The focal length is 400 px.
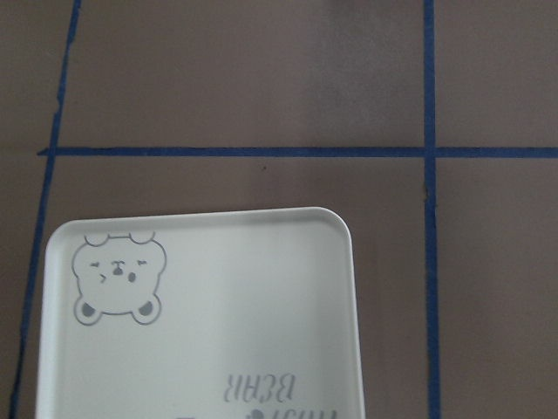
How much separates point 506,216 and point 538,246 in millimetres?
37

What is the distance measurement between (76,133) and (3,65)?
14.1cm

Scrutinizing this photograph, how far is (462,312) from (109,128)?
403mm

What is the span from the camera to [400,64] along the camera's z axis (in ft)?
1.339

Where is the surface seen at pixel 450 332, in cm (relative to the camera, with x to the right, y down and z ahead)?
(15.0, 10.9, 35.5)

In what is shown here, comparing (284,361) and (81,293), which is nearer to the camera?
(284,361)

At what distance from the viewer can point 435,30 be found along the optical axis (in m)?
0.409

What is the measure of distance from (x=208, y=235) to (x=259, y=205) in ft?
0.193

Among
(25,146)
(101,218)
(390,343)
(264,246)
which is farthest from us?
(25,146)

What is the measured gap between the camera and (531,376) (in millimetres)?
339

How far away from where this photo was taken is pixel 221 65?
439 mm

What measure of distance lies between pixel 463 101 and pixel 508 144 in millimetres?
58

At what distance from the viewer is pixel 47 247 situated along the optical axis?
415 mm

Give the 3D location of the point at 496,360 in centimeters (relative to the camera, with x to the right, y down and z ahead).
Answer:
(18.6, 13.1, 34.5)

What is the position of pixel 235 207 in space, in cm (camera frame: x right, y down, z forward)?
(-4.5, -0.1, 40.6)

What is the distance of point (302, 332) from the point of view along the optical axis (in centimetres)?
37.3

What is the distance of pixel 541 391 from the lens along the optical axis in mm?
336

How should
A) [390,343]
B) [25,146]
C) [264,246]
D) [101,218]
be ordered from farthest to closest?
[25,146] → [101,218] → [264,246] → [390,343]

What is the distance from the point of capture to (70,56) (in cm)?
47.1

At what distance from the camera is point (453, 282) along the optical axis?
0.362 meters

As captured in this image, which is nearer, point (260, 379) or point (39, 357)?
point (260, 379)

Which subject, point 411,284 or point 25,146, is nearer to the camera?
point 411,284

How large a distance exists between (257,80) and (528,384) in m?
0.379
